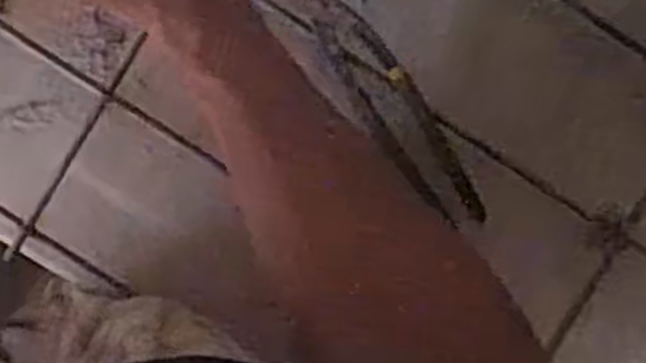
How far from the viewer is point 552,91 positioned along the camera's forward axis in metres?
0.694

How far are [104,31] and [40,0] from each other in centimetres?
4.7

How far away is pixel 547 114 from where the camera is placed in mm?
699

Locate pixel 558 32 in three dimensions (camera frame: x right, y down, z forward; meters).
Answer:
(0.166, -0.105, 0.688)

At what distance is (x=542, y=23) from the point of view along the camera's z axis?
69.1cm

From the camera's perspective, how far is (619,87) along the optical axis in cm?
67.1

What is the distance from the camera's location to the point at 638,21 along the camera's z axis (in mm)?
669

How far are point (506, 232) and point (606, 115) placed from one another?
11.1 cm

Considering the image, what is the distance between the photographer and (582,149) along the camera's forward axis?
0.688 m

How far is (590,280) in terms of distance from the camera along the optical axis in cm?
68.4

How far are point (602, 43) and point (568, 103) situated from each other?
0.047 m

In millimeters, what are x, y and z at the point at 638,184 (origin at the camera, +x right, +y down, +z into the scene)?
(213, 2, 666)

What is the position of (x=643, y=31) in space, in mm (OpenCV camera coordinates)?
(218, -103, 667)

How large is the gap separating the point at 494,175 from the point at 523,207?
0.101ft

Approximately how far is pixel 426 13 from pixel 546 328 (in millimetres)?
239

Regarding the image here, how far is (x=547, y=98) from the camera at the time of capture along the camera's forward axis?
696 millimetres

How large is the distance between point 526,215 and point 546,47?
0.399 feet

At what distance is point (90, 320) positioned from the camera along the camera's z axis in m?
0.657
